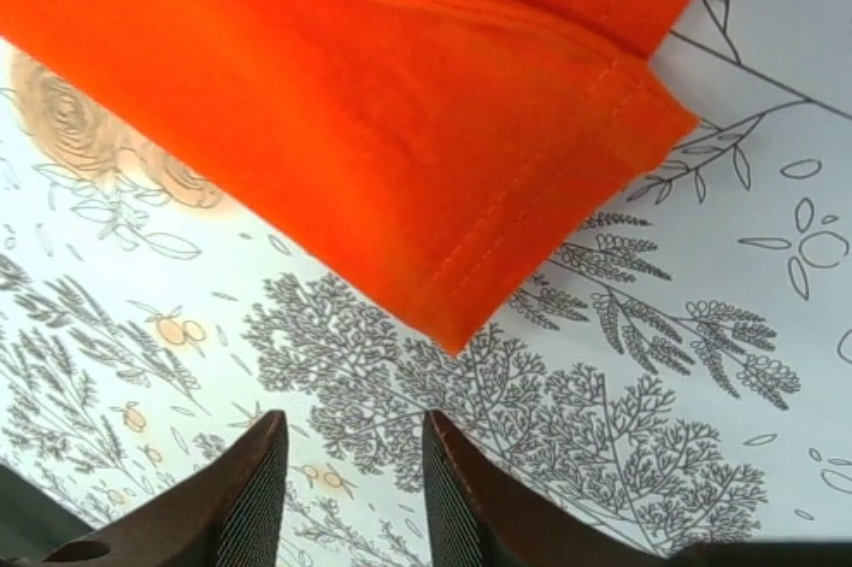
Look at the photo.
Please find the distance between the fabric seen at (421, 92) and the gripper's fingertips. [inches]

Approximately 2.9 in.

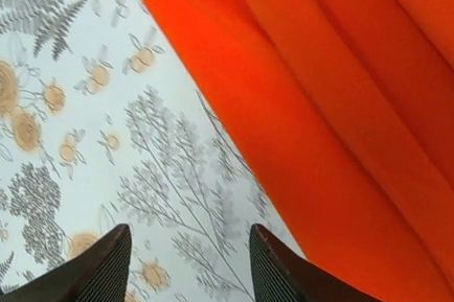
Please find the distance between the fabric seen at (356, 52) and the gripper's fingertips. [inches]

Approximately 4.4 in.

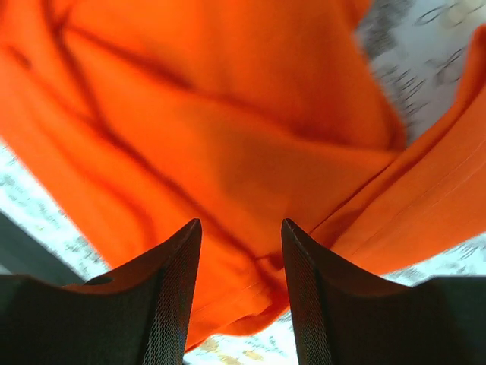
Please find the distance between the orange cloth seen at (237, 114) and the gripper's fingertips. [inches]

Approximately 2.1 in.

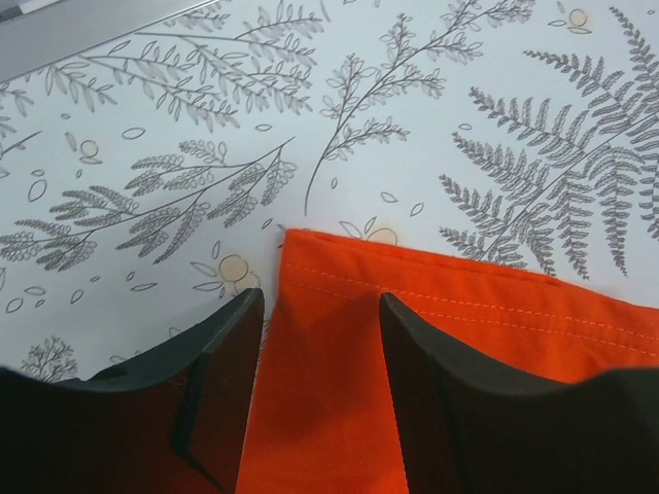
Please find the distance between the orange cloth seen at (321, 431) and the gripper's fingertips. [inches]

Approximately 2.1 in.

